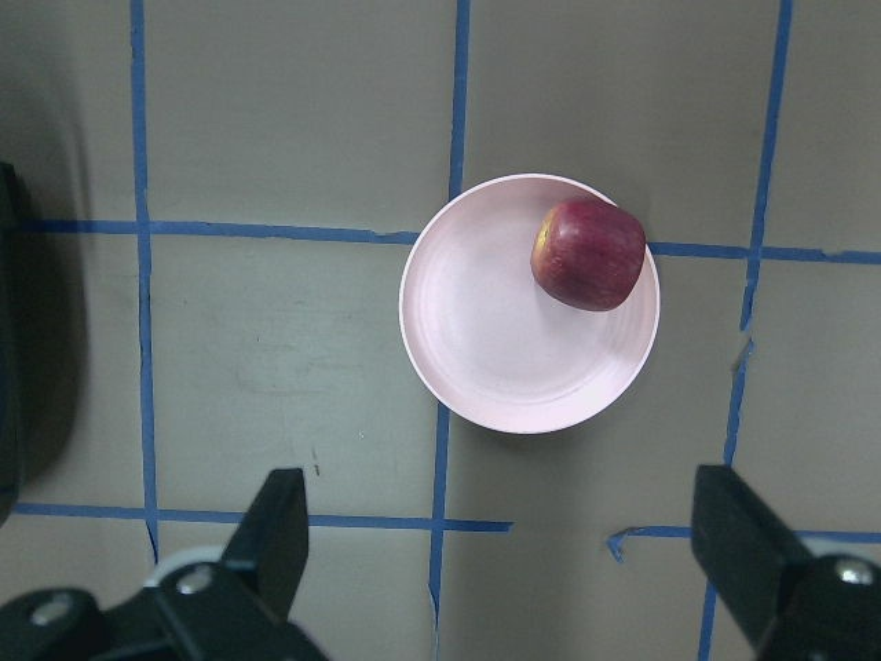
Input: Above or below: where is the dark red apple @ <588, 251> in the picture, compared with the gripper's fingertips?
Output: Above
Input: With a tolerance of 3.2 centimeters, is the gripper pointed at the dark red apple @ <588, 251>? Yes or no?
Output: No
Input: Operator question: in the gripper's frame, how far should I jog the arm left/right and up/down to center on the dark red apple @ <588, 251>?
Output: 7.3 centimeters to the right; 3.3 centimeters up
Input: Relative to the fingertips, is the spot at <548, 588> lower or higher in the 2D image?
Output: Lower
